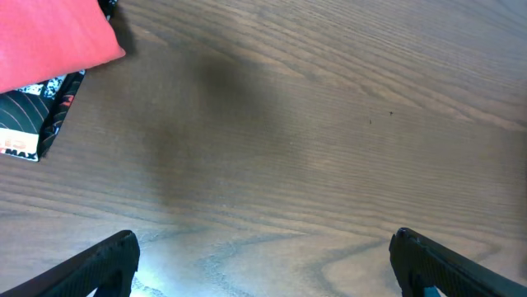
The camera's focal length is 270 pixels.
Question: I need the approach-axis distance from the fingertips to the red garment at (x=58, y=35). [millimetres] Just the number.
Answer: 140

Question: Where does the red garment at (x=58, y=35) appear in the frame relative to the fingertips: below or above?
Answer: above

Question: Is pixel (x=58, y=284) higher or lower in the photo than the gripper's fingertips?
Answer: lower

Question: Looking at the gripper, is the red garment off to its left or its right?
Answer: left

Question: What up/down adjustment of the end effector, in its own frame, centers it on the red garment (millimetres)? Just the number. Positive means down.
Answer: -61

